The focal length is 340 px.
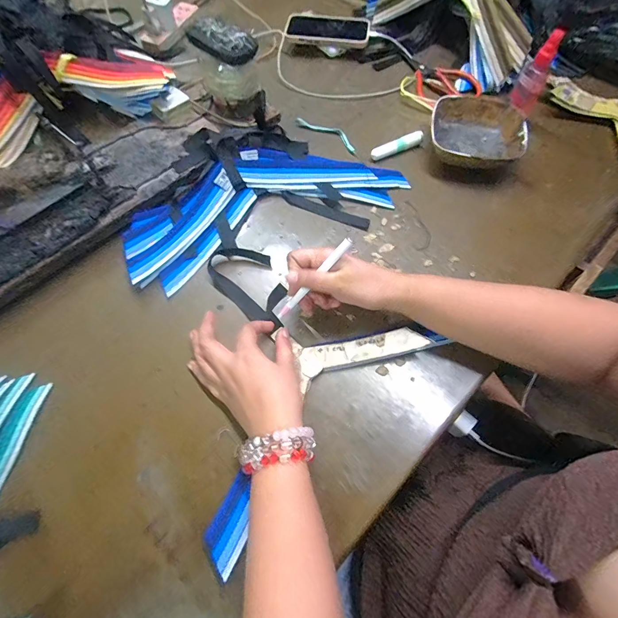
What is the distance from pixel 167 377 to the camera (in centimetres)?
37.2

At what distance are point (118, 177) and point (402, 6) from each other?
2.079 ft

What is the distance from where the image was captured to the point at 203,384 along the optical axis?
35.7cm

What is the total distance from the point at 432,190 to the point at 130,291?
431 millimetres

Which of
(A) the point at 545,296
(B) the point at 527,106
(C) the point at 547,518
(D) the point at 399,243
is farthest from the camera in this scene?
(B) the point at 527,106

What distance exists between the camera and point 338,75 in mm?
632

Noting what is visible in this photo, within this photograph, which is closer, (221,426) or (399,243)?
(221,426)

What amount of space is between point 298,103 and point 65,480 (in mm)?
626

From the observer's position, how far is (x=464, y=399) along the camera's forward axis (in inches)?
13.98

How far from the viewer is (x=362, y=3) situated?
0.724 m

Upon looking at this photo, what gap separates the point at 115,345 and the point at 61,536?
0.605 ft

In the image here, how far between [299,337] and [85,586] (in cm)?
29.3

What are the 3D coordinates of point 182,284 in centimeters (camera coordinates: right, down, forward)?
(-15.6, -3.0, 41.7)

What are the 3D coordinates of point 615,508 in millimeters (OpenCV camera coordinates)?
(170, 111, 187)

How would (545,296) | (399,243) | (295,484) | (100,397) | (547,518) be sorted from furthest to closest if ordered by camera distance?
1. (399,243)
2. (100,397)
3. (545,296)
4. (295,484)
5. (547,518)

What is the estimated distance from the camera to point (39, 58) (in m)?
0.482

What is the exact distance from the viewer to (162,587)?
293 mm

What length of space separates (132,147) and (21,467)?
1.398ft

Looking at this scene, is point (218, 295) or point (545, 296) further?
point (218, 295)

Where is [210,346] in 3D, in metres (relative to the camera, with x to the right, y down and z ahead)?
(-0.099, 0.038, 0.341)

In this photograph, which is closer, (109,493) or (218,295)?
(109,493)

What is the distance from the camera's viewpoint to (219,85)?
0.472 meters

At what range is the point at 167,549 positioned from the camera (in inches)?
12.03
